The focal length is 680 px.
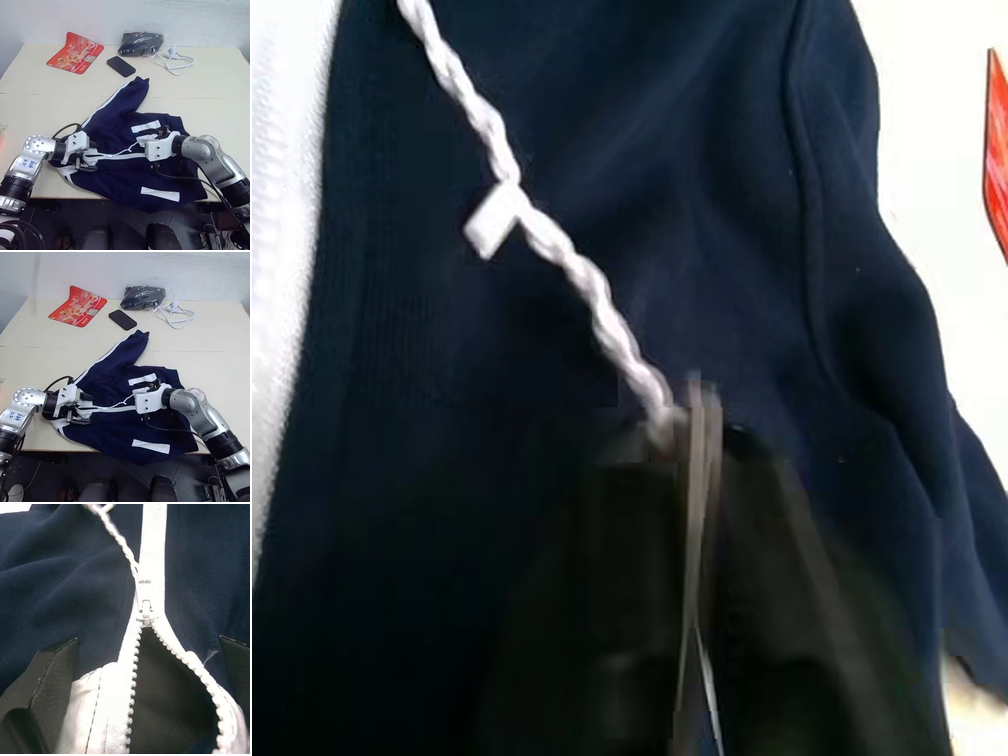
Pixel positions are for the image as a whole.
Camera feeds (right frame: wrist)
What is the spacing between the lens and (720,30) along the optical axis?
0.149 metres

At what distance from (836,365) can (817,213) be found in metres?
0.039

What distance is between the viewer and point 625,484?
7.4 cm

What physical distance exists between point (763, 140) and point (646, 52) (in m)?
0.039

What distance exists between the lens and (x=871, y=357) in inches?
6.97

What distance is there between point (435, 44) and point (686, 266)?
2.61 inches

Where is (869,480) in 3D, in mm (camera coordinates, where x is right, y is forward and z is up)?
(58, 166, -25)

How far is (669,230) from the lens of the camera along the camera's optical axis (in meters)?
0.141

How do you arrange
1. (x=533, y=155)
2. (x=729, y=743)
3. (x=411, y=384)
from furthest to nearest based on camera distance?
(x=533, y=155)
(x=411, y=384)
(x=729, y=743)

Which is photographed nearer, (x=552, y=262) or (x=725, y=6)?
(x=552, y=262)

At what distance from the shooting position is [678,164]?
0.148 meters

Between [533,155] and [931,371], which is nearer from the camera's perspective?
[533,155]

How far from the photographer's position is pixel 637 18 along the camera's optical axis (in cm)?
13.6

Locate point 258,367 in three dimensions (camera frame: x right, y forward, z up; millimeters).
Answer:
(-42, 75, 1)

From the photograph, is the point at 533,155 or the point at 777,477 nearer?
the point at 777,477

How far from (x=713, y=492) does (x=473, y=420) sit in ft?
0.122

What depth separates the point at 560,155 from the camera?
120 millimetres

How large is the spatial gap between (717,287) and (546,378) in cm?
6.7

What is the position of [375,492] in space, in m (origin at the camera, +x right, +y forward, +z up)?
(-0.032, 0.084, -0.014)

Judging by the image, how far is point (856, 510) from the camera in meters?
0.163

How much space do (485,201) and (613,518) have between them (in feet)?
0.187

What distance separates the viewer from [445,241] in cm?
10.0

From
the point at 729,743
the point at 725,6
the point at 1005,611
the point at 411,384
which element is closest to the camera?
the point at 729,743
